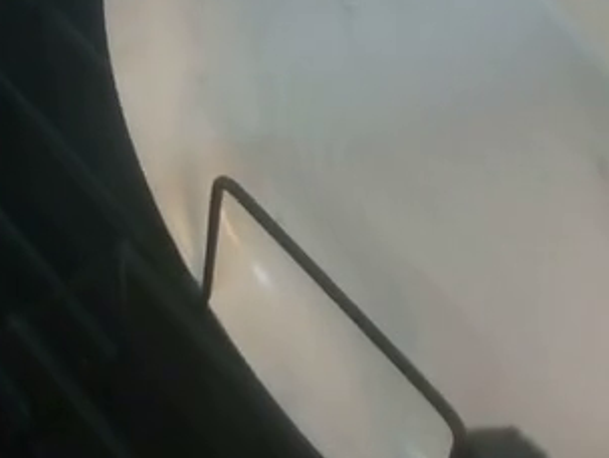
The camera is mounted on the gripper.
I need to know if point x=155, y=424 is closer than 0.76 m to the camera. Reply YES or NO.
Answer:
YES.
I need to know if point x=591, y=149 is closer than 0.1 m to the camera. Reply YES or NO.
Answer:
NO.
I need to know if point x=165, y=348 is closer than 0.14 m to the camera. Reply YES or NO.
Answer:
NO.
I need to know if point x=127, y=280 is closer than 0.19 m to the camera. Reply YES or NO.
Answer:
NO.
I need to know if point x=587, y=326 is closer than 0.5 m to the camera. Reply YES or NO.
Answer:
YES.
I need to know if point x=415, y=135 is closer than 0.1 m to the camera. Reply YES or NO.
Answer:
NO.
